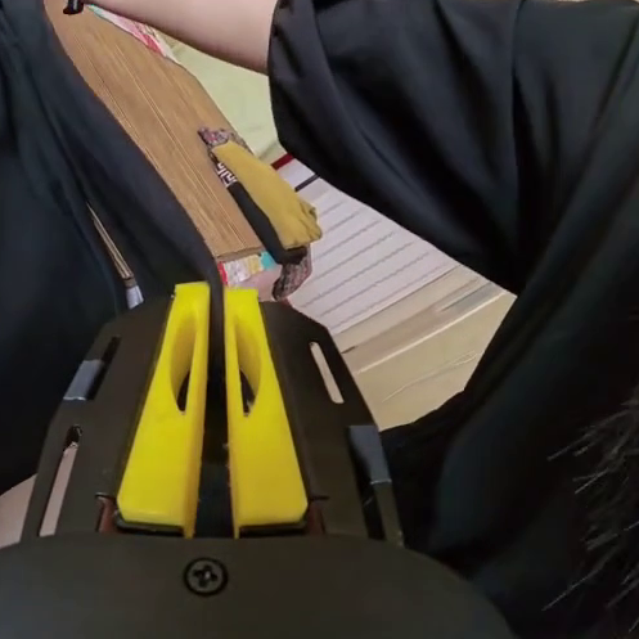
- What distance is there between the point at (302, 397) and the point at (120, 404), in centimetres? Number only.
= 4.2
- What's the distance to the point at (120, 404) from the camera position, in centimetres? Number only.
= 7.2
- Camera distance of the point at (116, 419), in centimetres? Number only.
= 6.9
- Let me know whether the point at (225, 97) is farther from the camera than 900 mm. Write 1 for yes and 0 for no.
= 1
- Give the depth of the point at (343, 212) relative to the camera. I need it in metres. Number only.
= 2.097
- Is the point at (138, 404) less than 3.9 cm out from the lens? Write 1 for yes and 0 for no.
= 0
